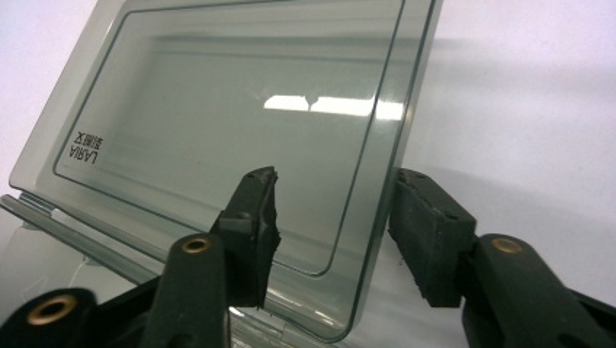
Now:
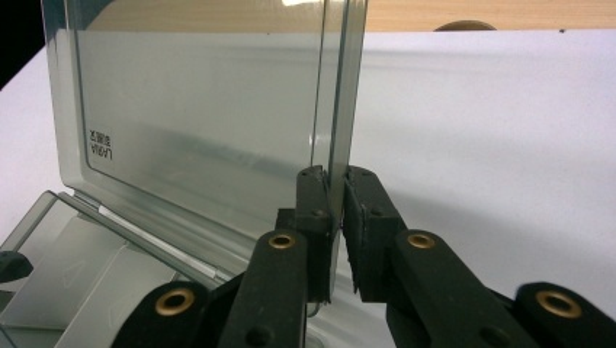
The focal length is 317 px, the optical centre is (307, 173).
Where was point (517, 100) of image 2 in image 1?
[568, 14]
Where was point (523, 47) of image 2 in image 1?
out of view
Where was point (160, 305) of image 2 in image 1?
on the gripper
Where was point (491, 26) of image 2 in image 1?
out of view
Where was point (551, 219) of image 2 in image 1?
out of view
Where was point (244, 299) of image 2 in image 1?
on the gripper
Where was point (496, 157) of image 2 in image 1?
[544, 93]
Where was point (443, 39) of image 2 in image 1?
out of view
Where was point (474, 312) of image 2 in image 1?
on the gripper
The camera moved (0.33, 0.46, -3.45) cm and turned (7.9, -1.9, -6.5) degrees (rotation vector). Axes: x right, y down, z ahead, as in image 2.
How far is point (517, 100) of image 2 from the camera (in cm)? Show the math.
Match in image 1: (568, 14)
Lens distortion: small
Corrected for the turn = (568, 14) rotated by (-7.9, 1.9, 6.5) degrees = (586, 91)
Parallax in x = 586 - 517 = 69 px
Pixels from centre = 586 - 307 = 279 px
Depth = (focal length * move right - pixels from centre * move ahead) / parallax = (317 * 0.33 - 279 * (-3.45)) / 69 = (104.61 - (-962.55)) / 69 = 1067.16 / 69 = 15.5 cm
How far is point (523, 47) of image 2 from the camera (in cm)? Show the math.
Match in image 1: out of view, so can't triangulate
Depth by eye: about 17.0 cm
